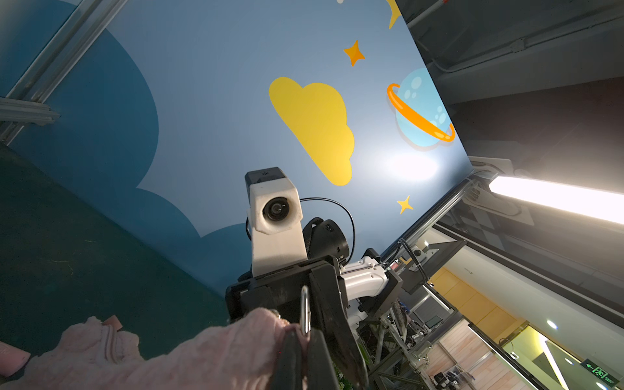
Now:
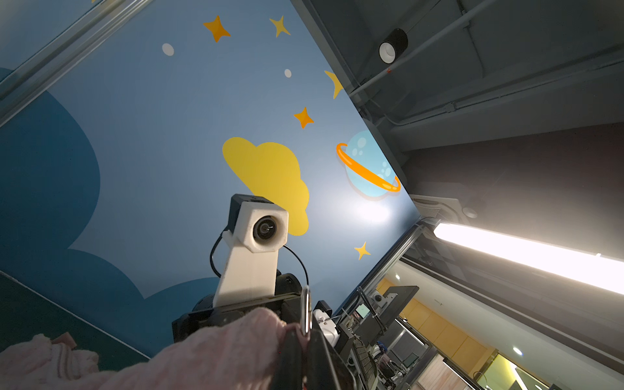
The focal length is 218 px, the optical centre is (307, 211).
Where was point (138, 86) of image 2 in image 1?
[187, 20]
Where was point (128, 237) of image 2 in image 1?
[185, 178]
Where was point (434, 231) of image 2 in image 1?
[489, 185]
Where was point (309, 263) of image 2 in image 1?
[353, 211]
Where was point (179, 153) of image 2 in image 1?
[228, 95]
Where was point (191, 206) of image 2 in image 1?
[240, 150]
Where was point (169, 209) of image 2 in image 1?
[220, 153]
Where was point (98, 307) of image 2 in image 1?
[164, 240]
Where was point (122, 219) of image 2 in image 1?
[179, 161]
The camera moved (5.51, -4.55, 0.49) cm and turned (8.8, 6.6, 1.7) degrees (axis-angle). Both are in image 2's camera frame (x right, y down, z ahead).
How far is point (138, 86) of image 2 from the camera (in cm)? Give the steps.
In image 1: (187, 20)
Lens distortion: small, but non-square pixels can throw off triangulation
Depth ≈ 51.9 cm
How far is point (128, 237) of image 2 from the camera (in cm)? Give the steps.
In image 1: (185, 178)
Lens distortion: small
Without the rotation = (185, 178) rotated by (-8.8, -6.6, -1.7) degrees = (151, 215)
Disparity in x = 151 − 128 = 23 px
Pixels from centre = 151 − 307 = -156 px
Depth = (focal length × move right − pixels from centre × move ahead) / disparity = (218 × 5.51 − (-156) × 0.49) / 23 = (1201.18 − (-76.44)) / 23 = 1277.62 / 23 = 55.5 cm
